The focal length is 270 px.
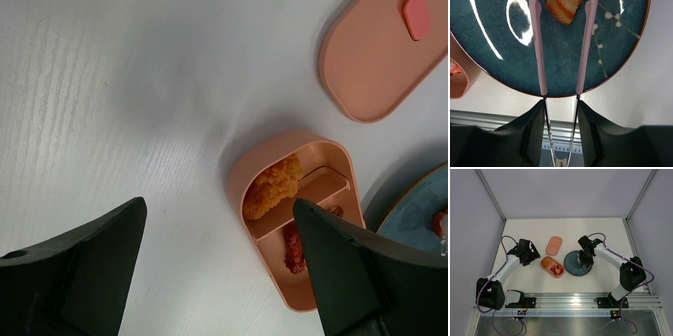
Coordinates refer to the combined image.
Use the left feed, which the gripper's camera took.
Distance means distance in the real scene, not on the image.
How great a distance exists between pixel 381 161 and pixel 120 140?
0.842 feet

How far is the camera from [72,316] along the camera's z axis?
0.254 feet

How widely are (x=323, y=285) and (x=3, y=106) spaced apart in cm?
20.9

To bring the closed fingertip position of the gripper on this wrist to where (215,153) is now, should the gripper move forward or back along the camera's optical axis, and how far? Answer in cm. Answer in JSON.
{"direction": "forward", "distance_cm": 7.7}

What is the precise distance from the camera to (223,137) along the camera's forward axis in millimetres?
222

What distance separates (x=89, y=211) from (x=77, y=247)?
0.480 feet

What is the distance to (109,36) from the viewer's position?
172 millimetres

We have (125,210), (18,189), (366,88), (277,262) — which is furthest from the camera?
(277,262)

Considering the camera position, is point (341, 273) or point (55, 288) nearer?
point (55, 288)

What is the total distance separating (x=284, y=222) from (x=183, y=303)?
0.142m

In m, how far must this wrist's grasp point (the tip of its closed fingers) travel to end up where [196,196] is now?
0.091

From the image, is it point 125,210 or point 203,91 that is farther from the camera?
point 203,91

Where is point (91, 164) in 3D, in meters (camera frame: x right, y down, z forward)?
(-0.098, -0.004, 0.200)

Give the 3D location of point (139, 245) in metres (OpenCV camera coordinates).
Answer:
(-0.044, 0.038, 0.138)

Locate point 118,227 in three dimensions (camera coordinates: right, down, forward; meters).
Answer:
(-0.043, 0.023, 0.110)

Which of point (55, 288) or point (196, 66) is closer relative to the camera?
point (55, 288)

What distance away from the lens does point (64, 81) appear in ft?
0.572

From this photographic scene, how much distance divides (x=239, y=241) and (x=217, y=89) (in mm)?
148

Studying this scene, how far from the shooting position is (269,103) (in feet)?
0.731

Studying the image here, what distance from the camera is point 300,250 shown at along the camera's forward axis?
270 mm

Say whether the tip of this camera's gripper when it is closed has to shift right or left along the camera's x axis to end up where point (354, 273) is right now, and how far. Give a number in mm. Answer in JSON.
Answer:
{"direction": "right", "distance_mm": 43}

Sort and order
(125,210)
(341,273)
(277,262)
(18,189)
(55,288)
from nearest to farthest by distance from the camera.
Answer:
(55,288), (341,273), (125,210), (18,189), (277,262)

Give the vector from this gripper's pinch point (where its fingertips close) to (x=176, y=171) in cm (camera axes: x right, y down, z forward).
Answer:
(-3.8, -1.8, 7.3)

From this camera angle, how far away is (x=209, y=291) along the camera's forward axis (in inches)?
11.28

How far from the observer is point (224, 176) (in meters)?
0.237

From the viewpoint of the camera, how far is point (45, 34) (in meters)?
0.162

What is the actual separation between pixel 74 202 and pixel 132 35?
0.423ft
